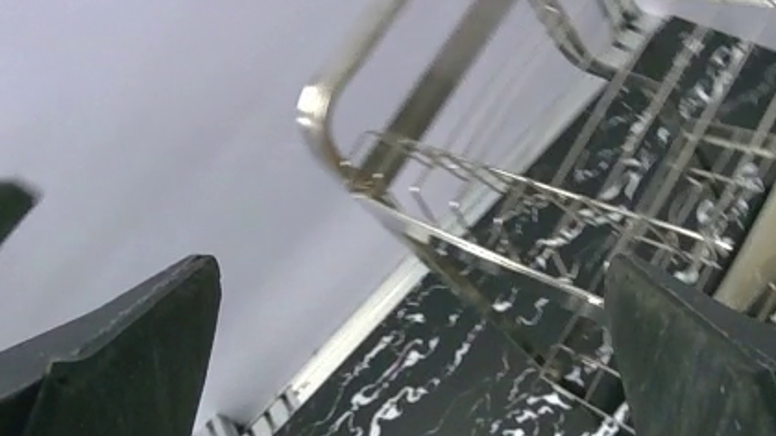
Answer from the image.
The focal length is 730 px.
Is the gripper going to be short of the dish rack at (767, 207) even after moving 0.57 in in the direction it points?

yep

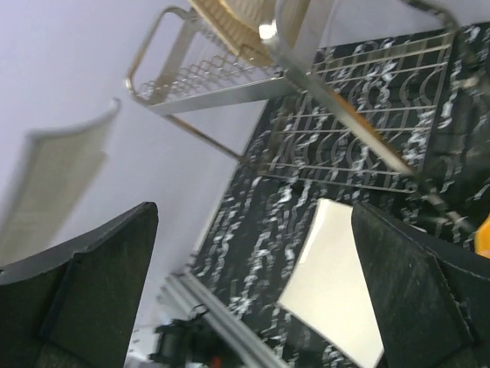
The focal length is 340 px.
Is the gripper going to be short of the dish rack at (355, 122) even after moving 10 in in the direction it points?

nope

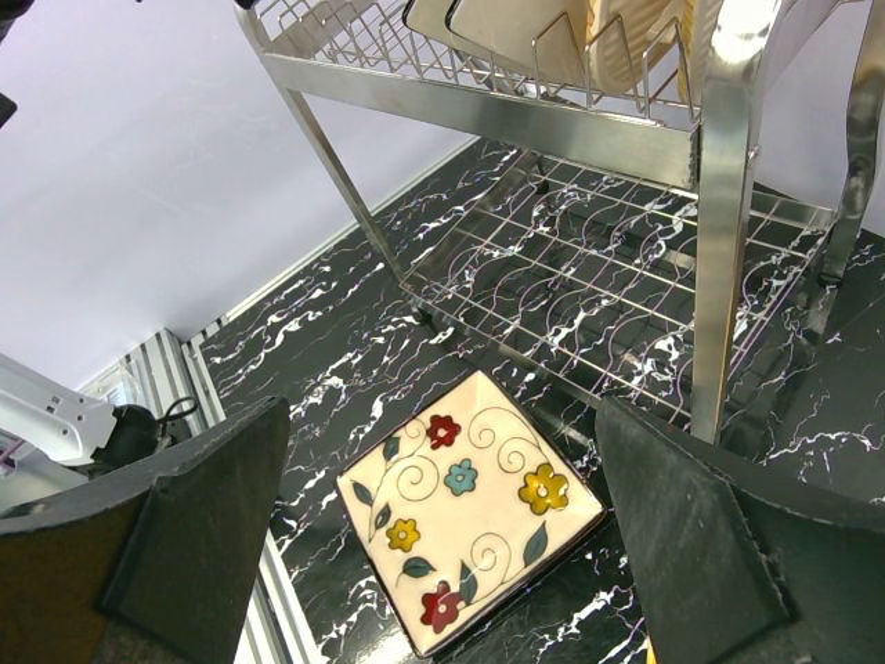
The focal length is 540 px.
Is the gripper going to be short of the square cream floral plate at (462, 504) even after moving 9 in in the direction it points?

nope

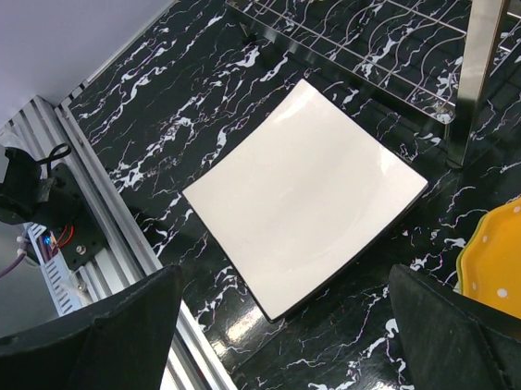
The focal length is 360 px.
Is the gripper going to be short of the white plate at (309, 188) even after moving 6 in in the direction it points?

yep

